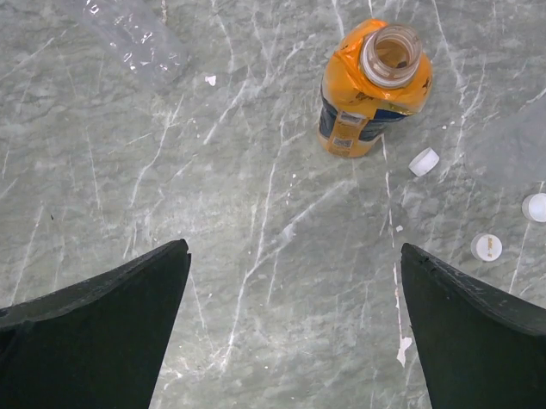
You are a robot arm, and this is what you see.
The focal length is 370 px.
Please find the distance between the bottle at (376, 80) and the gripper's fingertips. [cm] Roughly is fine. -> 11
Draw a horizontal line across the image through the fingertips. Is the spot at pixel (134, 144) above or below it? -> above
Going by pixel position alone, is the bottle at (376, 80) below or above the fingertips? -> above
